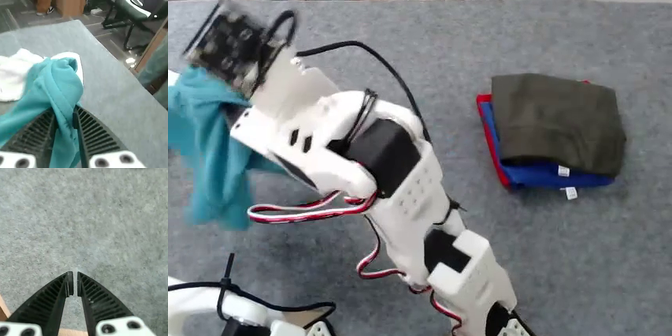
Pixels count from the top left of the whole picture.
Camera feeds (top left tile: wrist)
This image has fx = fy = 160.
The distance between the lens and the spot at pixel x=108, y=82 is 505 mm.
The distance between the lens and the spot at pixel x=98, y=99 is 458 mm.
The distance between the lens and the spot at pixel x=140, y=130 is 427 mm.
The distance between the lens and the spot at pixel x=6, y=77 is 439 mm.
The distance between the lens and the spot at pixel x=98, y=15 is 2314 mm.
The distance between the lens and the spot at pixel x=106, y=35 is 2048 mm.
